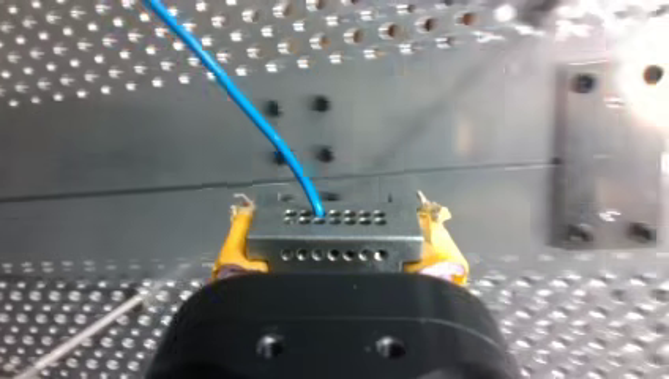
Prompt: Need depth of the spot at (142,166) from the camera.
a) 670 mm b) 77 mm c) 326 mm d) 159 mm
Response: c

Prompt: What's the range from the camera to the table at (627,41)?
a) 485 mm b) 235 mm
Response: b

Prompt: How far away does the spot at (368,98) sit from the point where this was shot?
a) 275 mm b) 458 mm
Response: a

Prompt: From the camera's point of view, which is nearer: the spot at (60,319) or the spot at (622,356)?
a) the spot at (60,319) b) the spot at (622,356)
Response: b

Prompt: Estimate the true distance between the spot at (272,171) and the table at (627,41).
a) 381 mm b) 206 mm c) 111 mm
Response: b

Prompt: How much is the distance from the spot at (229,289) to the spot at (609,351)?
a) 500 mm b) 84 mm c) 152 mm d) 276 mm
Response: d

